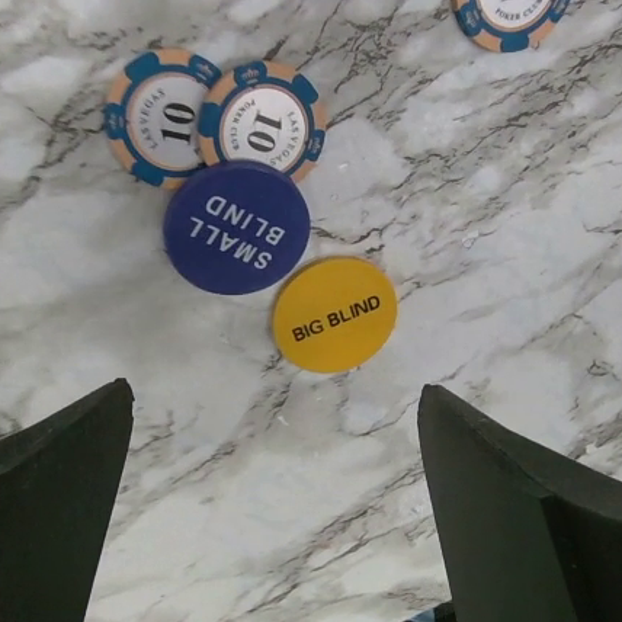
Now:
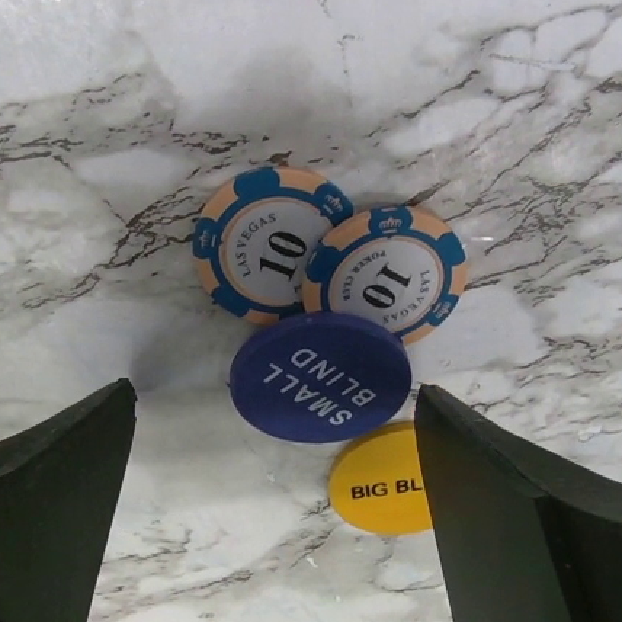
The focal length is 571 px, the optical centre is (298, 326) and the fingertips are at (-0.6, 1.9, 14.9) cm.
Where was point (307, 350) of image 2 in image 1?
[217, 198]
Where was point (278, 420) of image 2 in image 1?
[213, 275]
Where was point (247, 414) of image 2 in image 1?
[188, 274]
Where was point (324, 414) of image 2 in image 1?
[249, 260]
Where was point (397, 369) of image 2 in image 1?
[294, 202]
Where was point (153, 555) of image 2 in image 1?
[146, 445]
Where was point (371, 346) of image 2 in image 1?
[266, 183]
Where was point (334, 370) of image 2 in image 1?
[244, 212]
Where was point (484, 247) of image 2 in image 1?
[332, 87]
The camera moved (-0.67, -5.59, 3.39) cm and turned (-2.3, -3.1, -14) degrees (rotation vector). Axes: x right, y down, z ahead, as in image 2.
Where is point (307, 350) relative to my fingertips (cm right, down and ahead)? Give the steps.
Same point in image 1: (217, 198)
Lens distortion: small
Corrected for the turn = (217, 198) rotated by (2.3, 3.1, 14) degrees = (284, 162)
Shift in y = 162 − 350 = -188 px
Pixels from centre = 162 − 326 = -164 px
Depth = (focal length × move down − pixels from centre × move ahead) / shift = (571 × (-5.59) − (-164) × 3.39) / (-188) = (-3191.89 − (-555.96)) / (-188) = -2635.93 / (-188) = 14.0 cm
Right of the camera = (x − centre x) × depth / focal length = (307 − 298) × 14.0 / 571 = 0.2 cm
Down from the camera = (y − centre y) × depth / focal length = (350 − 326) × 14.0 / 571 = 0.6 cm
From the fingertips = (right, down, depth) − fingertips = (0.2, 0.6, 14.0) − (-0.6, 1.9, 14.9) = (0.8, -1.3, -0.9) cm
Would closing now pinch that exact spot? maybe
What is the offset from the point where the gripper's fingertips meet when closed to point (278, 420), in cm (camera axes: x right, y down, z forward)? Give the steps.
Same point in image 1: (213, 275)
Lens distortion: small
Corrected for the turn = (213, 275) rotated by (2.3, 3.1, 14) degrees = (261, 237)
Shift in y = 237 − 420 = -183 px
Pixels from centre = 237 − 326 = -89 px
Depth = (focal length × move down − pixels from centre × move ahead) / shift = (571 × (-5.59) − (-89) × 3.39) / (-183) = (-3191.89 − (-301.71)) / (-183) = -2890.18 / (-183) = 15.8 cm
Right of the camera = (x − centre x) × depth / focal length = (278 − 298) × 15.8 / 571 = -0.6 cm
Down from the camera = (y − centre y) × depth / focal length = (420 − 326) × 15.8 / 571 = 2.6 cm
From the fingertips = (right, down, depth) − fingertips = (-0.6, 2.6, 15.8) − (-0.6, 1.9, 14.9) = (0.0, 0.7, 0.9) cm
Would closing now pinch that exact spot? maybe
